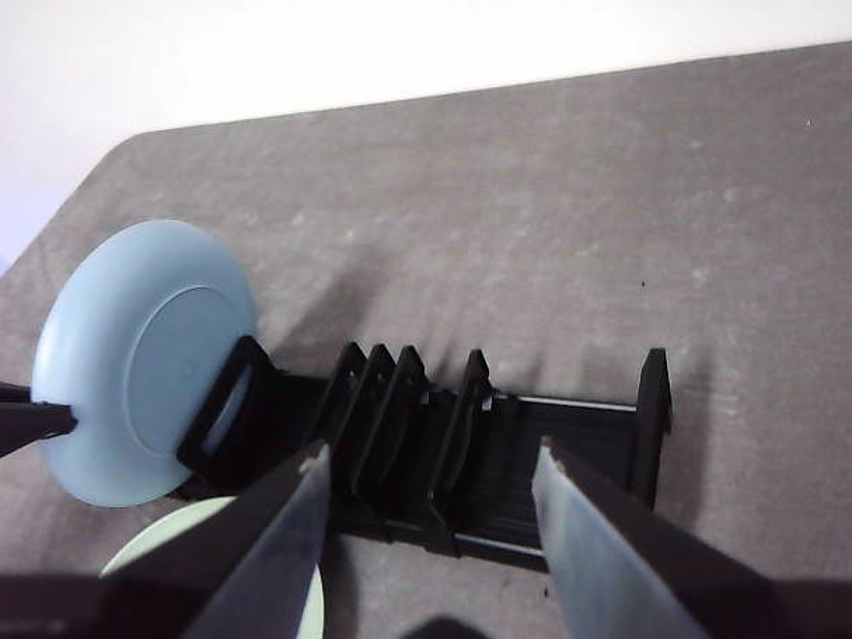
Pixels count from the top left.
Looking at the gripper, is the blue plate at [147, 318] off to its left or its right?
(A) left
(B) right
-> A
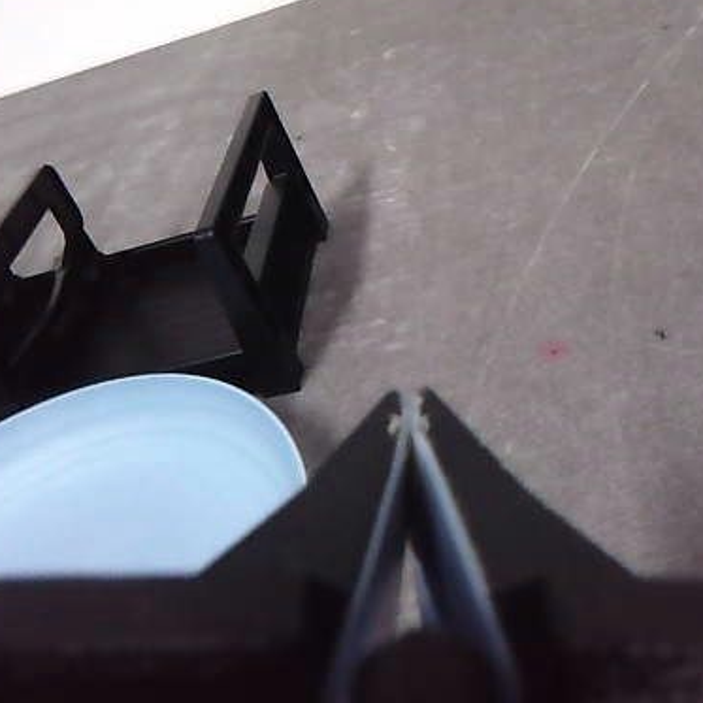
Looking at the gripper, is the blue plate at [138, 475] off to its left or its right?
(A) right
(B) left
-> B
